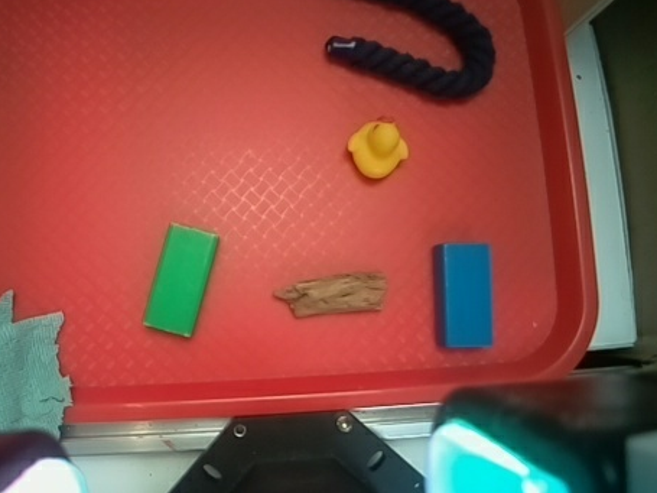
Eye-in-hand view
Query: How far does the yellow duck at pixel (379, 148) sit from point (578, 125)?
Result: About 5.2 inches.
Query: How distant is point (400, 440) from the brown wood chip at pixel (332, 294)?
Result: About 3.7 inches.
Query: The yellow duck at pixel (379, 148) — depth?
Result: About 10.8 inches.
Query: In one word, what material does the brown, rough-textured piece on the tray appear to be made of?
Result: Wood
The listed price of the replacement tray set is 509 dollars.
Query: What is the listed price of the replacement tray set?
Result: The listed price is 509 dollars.
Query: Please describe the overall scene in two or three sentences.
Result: A red tray with a textured surface holds several separate items, including a green block, a blue block, a yellow toy duck and a brown piece of wood. A dark twisted rope curves in from the top edge, and a teal cloth lies at the left. Parts of a gripper are visible along the bottom of the view.
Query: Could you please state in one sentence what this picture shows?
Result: The picture shows a red tray seen from above, holding two coloured blocks, a toy duck, a piece of wood, a dark rope and a teal cloth.
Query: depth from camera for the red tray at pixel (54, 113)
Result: About 10.5 inches.
